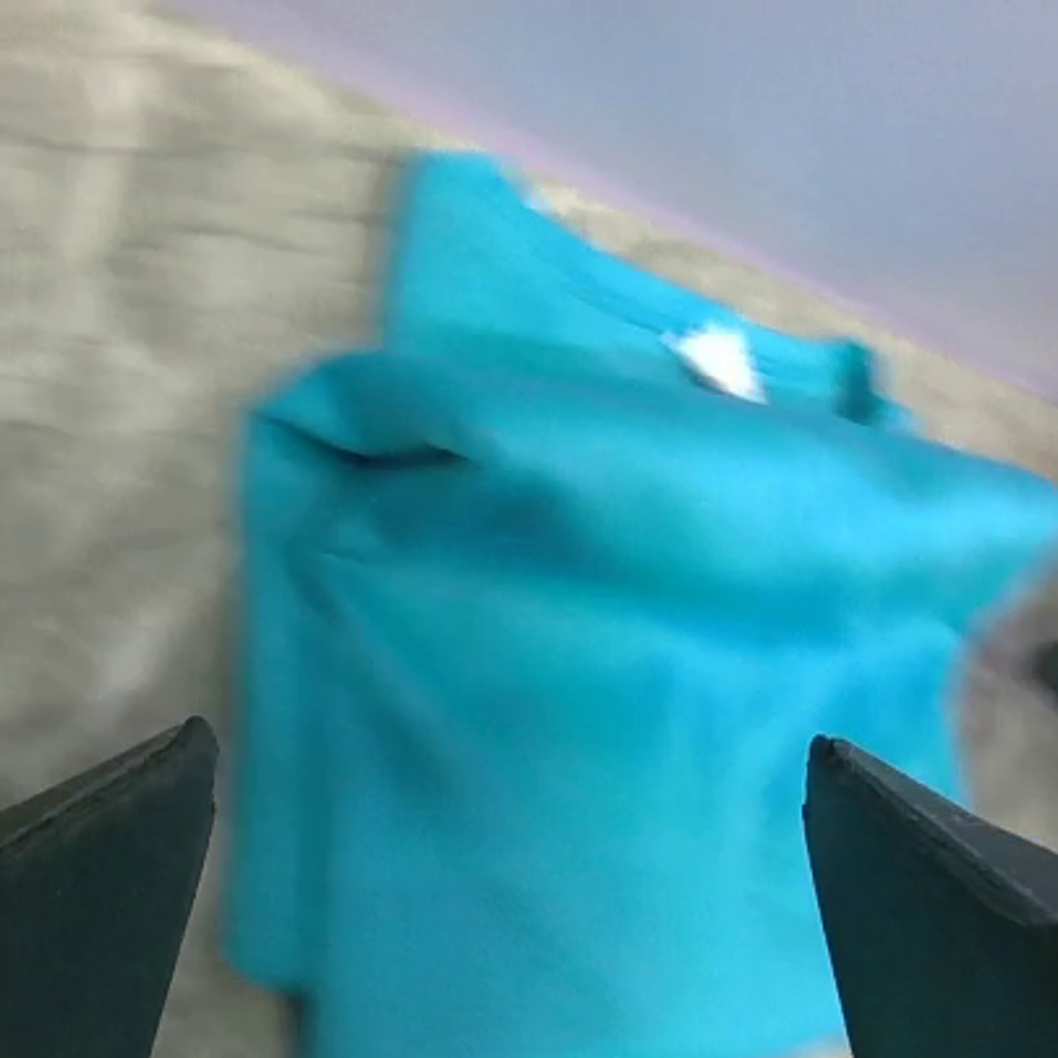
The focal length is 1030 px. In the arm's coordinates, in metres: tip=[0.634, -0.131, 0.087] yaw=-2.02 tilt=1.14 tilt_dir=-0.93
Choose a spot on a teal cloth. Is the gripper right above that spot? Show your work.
Teal cloth: pixel (565, 612)
Going straight down, the gripper lands at: (309, 740)
Error right in the image: about 0.057 m
Error up in the image: about 0.026 m
Image right, in the arm's axes = (cos(yaw), sin(yaw)) = (cos(-2.02), sin(-2.02)) = (-0.434, -0.901)
Image up, in the arm's axes = (-sin(yaw), cos(yaw)) = (0.901, -0.434)
Move = error right * image right + error up * image up = 0.057 * (-0.434, -0.901) + 0.026 * (0.901, -0.434) = (-0.001, -0.063) m
Goal = tip + move = (0.634, -0.131) + (-0.001, -0.063) = (0.633, -0.194) m
Length of the move = sqrt((-0.001)^2 + (-0.063)^2) = 0.063 m
Lined up (within 0.02 m)? 0.063 >= 0.02, so no
